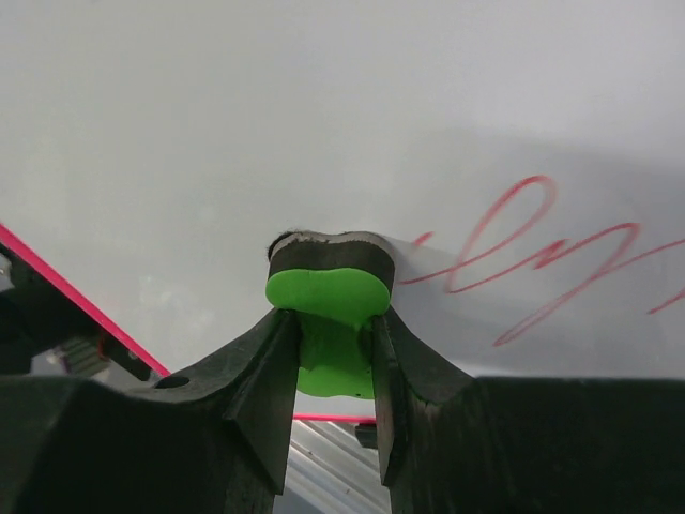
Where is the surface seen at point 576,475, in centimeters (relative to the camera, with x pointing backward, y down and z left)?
(-3.0, 1.6, -1.6)

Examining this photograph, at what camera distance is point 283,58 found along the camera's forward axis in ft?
0.343

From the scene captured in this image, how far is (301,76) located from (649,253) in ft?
0.338

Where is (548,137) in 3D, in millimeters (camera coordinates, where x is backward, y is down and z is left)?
(-95, -27, -45)

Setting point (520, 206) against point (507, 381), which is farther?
point (520, 206)

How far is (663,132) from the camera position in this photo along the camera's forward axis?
0.286ft

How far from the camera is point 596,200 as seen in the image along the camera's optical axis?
10.4 cm

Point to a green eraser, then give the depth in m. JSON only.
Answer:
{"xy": [326, 287], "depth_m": 0.118}

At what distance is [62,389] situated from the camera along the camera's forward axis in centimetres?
3.4

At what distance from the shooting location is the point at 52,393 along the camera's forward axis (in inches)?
1.34

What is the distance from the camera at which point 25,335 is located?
0.331 meters

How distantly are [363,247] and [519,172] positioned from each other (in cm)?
4.7

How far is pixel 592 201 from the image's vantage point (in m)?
0.105

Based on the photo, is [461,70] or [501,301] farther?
[501,301]

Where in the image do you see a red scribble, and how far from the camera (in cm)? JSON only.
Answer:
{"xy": [535, 257], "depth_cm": 12.5}

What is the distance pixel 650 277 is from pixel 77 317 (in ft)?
1.376

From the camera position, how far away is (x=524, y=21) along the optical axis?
3.12 inches

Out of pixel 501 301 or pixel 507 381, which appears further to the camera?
pixel 501 301

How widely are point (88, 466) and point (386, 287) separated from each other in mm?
94
